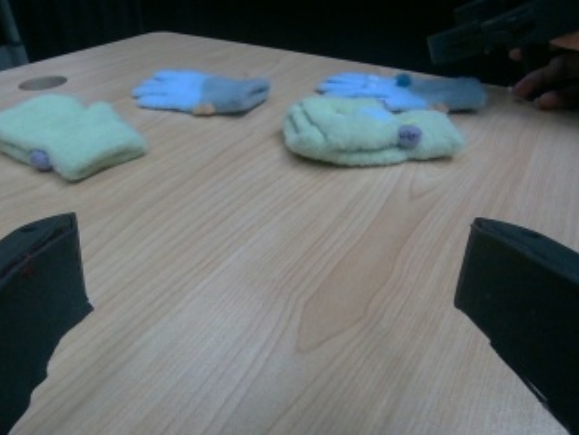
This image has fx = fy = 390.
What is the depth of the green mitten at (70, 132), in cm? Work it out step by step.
Physical span ≈ 7.9 cm
Opposite edges: (11, 157), (117, 114)
Span in pixels = √((117 - 11)² + (157 - 114)²) = 114 px
Distance from the camera = focal length × physical span / span in pixels = 390 × 7.9 / 114 = 27.0 cm
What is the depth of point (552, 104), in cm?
32.9
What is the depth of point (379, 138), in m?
0.252
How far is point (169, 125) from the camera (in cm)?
31.9
